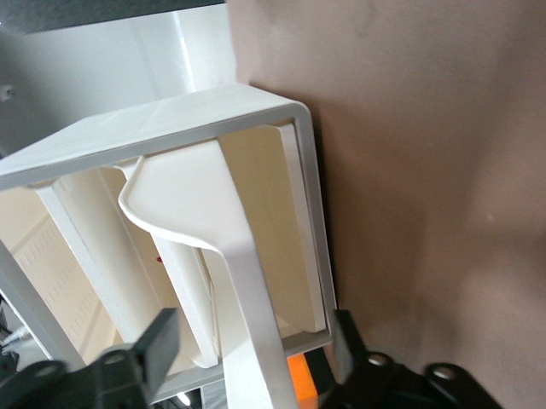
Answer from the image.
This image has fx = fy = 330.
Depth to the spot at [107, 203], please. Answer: The depth is 359 mm.
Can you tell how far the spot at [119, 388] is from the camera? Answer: Roughly 89 mm.
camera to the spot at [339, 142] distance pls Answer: I'd estimate 253 mm.
